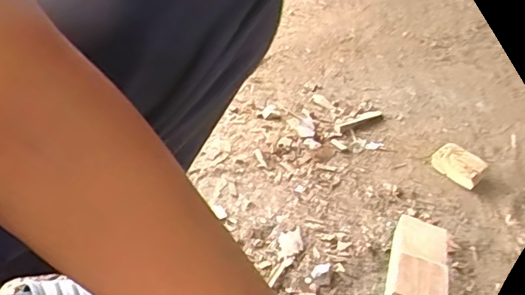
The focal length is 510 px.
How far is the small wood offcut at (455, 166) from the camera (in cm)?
72.1
